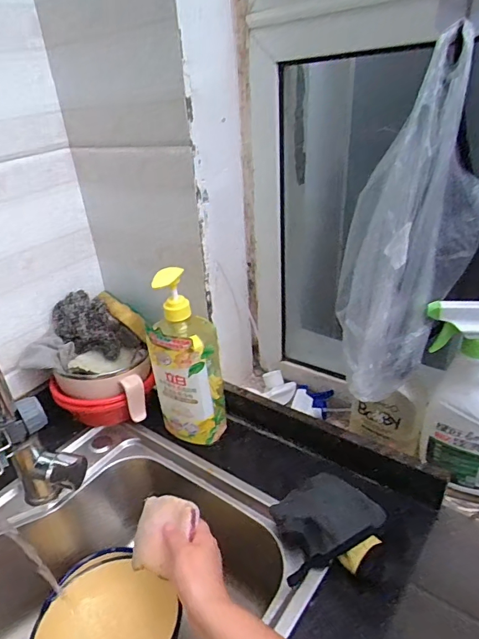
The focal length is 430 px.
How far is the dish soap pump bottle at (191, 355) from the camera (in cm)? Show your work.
Edge pixels: (172, 266), (203, 446)
True span ≈ 25.8 cm
Span in pixels = √((203 - 172)² + (446 - 266)²) = 183 px
Depth = focal length × true span / span in pixels = 430 × 25.8 / 183 = 60.6 cm
